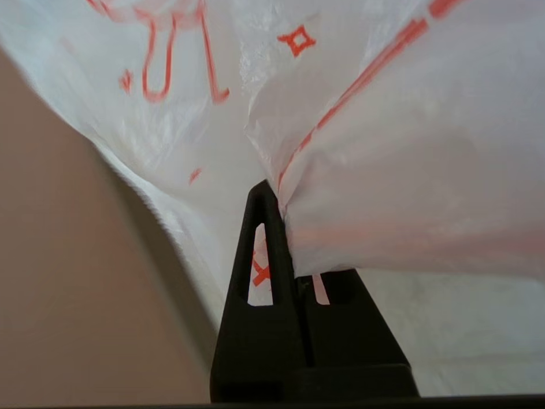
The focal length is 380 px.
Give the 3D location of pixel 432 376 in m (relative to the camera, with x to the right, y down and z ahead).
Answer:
(0.131, 0.142, 0.313)

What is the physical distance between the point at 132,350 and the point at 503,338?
31.1 centimetres

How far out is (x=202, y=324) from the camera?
1.366 ft

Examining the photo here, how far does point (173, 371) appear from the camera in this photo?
37.0cm

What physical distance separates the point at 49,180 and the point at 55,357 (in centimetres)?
16.4

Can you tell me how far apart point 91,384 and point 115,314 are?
0.063 metres

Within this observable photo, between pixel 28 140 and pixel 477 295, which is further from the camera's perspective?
pixel 28 140

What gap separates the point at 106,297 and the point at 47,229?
0.084m

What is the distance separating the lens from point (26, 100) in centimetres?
36.1

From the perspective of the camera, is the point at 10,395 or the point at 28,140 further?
the point at 28,140

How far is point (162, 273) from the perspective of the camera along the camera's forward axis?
1.322 feet

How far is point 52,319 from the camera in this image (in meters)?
0.304

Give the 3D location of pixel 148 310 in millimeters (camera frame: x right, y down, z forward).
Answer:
(-128, 109, 376)

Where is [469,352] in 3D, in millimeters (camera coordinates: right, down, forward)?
(150, 114, 293)

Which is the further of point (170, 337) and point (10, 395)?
point (170, 337)

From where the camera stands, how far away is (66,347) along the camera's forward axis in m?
0.303

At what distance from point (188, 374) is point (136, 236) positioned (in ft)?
0.507

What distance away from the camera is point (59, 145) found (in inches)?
14.59

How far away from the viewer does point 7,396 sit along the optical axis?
0.260 metres

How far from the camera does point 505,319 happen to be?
274 millimetres

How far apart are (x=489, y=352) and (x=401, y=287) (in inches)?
2.98
